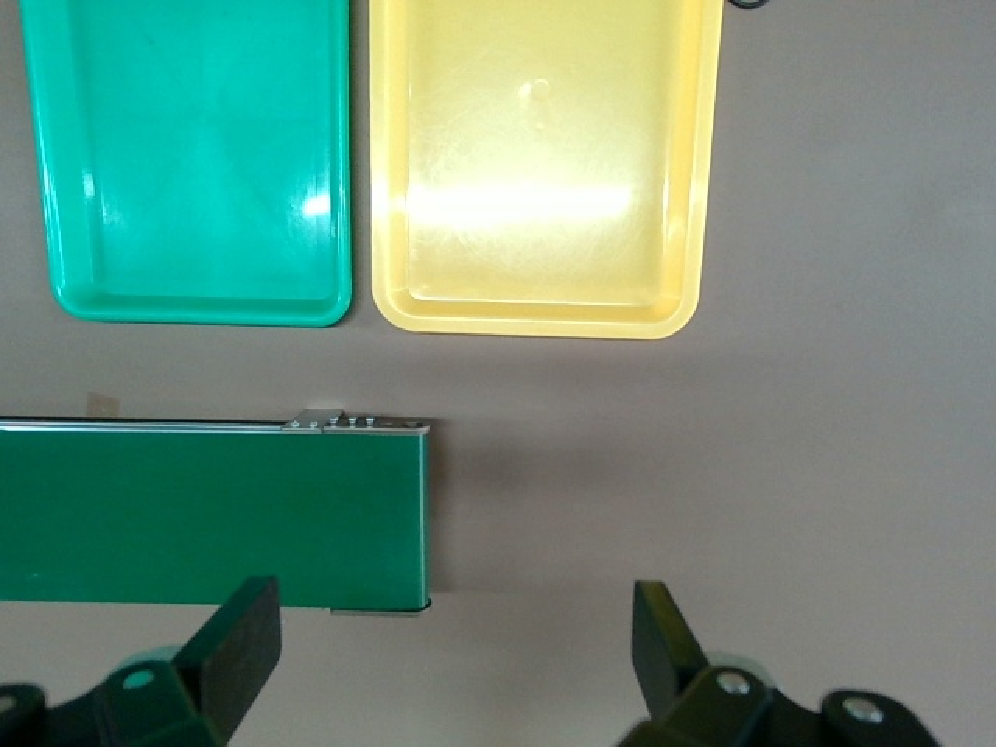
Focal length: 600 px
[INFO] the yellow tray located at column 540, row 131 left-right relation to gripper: right
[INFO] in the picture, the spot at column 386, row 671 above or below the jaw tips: below
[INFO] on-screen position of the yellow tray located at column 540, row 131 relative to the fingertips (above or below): above
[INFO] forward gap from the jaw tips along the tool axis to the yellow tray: 35.4 cm
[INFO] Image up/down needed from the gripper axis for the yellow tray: up
